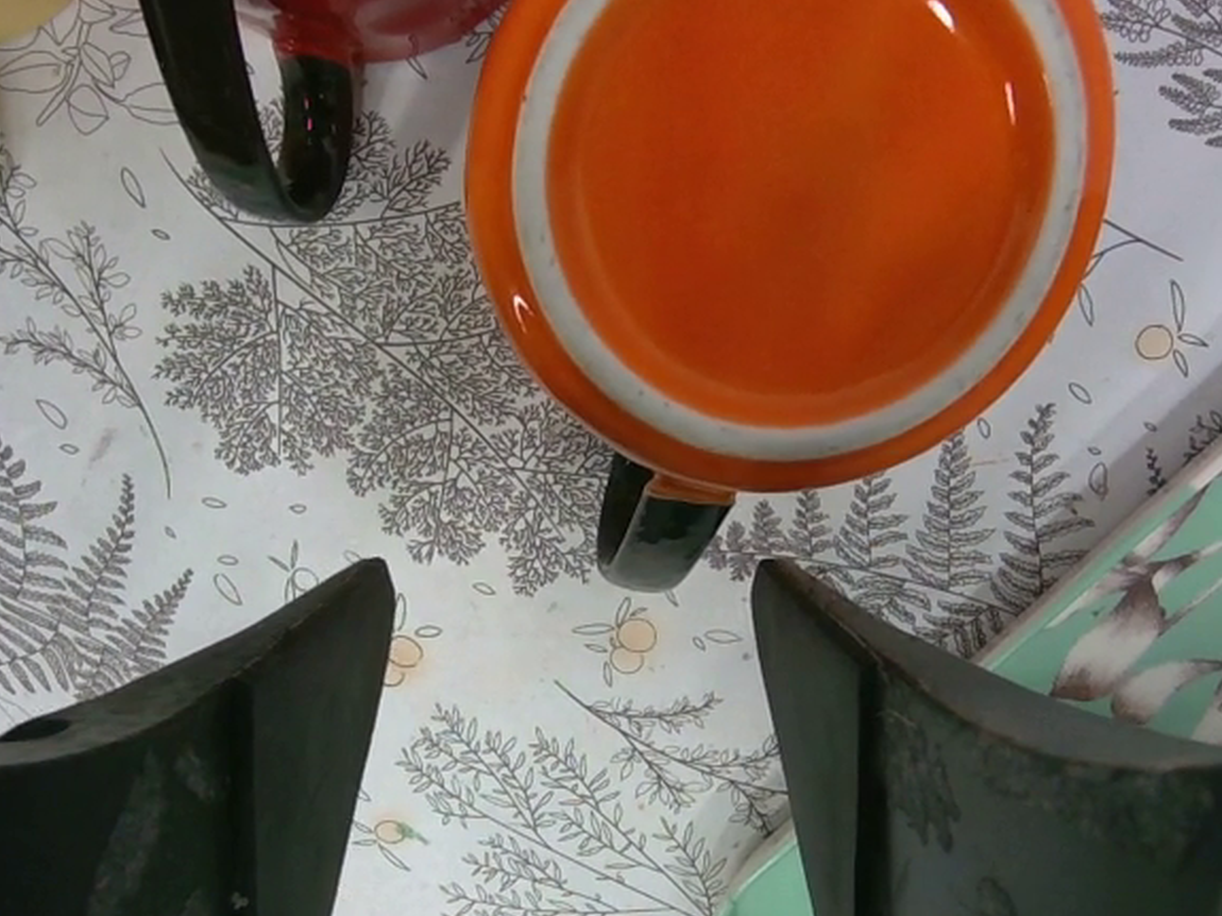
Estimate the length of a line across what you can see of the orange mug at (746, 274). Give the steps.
Real span ~ 7.6 cm
Edge pixels: (481, 274), (1084, 274)
Span in the image = 1084 - 481 = 603 px
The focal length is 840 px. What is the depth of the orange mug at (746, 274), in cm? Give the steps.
Distance from the camera = focal length * real span / span in the image = 840 * 7.6 / 603 = 10.6 cm
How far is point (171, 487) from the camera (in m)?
0.207
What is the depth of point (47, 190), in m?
0.186
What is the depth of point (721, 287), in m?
0.106
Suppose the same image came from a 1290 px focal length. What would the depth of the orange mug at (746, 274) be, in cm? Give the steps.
Distance from the camera = focal length * real span / span in the image = 1290 * 7.6 / 603 = 16.3 cm
